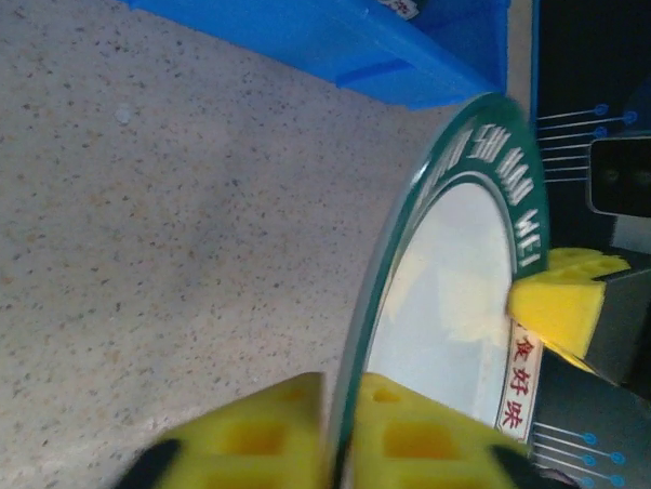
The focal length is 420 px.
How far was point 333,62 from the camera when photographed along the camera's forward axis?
0.27m

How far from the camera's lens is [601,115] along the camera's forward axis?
2.190 feet

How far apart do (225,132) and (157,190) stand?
0.06 m

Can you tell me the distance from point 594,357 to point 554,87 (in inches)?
26.77

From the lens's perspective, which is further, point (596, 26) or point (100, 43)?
point (596, 26)

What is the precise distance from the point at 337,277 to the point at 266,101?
142 mm

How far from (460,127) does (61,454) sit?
0.22 meters

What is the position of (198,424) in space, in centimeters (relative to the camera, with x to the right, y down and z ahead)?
(-2.1, 2.9, 6.8)

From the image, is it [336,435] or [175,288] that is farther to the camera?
[175,288]

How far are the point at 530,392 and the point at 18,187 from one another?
247 mm

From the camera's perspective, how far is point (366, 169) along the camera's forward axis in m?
0.35

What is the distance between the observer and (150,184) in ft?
0.71

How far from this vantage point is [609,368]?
189mm

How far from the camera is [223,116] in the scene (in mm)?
249

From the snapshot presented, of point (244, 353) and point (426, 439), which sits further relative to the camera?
point (244, 353)

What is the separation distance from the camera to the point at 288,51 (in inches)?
10.18

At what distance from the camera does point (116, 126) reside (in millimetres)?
204

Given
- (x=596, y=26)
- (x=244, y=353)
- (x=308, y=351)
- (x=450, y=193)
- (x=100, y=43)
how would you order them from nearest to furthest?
(x=450, y=193), (x=100, y=43), (x=244, y=353), (x=308, y=351), (x=596, y=26)

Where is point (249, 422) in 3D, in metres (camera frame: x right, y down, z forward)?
(-0.013, 0.030, 0.070)

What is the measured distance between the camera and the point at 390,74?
0.27 m

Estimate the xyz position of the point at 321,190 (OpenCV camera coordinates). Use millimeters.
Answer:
(-3, -40, 315)

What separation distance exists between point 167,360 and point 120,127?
0.405ft

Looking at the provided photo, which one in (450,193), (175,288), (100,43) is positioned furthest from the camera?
(175,288)
